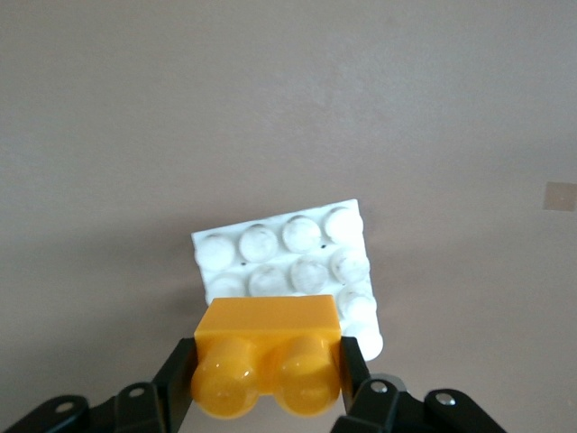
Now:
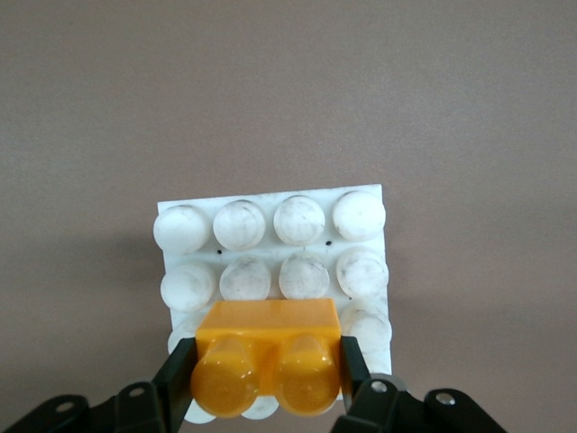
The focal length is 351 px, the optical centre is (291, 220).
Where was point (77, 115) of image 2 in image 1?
[120, 176]
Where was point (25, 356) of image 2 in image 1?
[107, 362]
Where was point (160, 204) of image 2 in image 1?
[193, 234]
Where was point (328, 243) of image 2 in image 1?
[323, 246]
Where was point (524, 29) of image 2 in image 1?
[446, 72]
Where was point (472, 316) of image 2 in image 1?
[433, 283]
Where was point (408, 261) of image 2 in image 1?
[383, 250]
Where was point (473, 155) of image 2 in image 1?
[420, 168]
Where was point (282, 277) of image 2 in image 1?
[294, 277]
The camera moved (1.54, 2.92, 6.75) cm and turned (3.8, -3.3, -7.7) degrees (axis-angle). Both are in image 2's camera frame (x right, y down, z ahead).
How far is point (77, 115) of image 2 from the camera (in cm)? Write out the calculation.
In image 1: (120, 176)
Lens distortion: small
Without the rotation = (120, 176) rotated by (-3.8, 3.3, 7.7) degrees = (151, 180)
Disparity in x = 151 − 77 = 74 px
Pixels from centre = 151 − 291 = -140 px
Depth = (focal length × move right − pixels from centre × move ahead) / disparity = (351 × 1.54 − (-140) × 6.75) / 74 = (540.54 − (-945)) / 74 = 1485.54 / 74 = 20.1 cm
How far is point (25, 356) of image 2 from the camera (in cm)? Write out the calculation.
In image 1: (107, 362)
Lens distortion: small
Without the rotation = (107, 362) rotated by (-3.8, 3.3, 7.7) degrees = (109, 360)
Disparity in x = 109 − 25 = 84 px
Pixels from centre = 109 − 291 = -182 px
Depth = (focal length × move right − pixels from centre × move ahead) / disparity = (351 × 1.54 − (-182) × 6.75) / 84 = (540.54 − (-1228.5)) / 84 = 1769.04 / 84 = 21.1 cm
